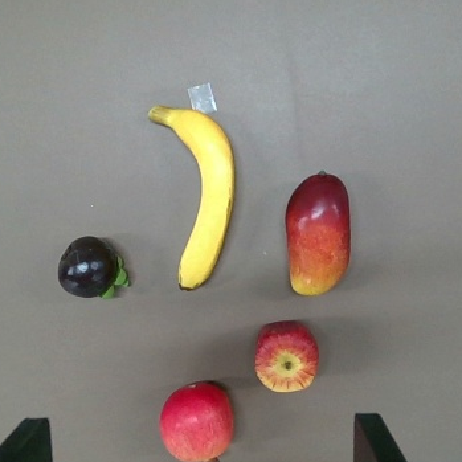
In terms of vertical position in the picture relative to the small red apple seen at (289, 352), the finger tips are further down.
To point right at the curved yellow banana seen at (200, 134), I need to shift 3 cm to the left and 13 cm up.
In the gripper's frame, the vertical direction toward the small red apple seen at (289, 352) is down.
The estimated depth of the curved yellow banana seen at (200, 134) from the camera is 50 cm.
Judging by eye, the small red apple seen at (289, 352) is 49 cm from the camera.
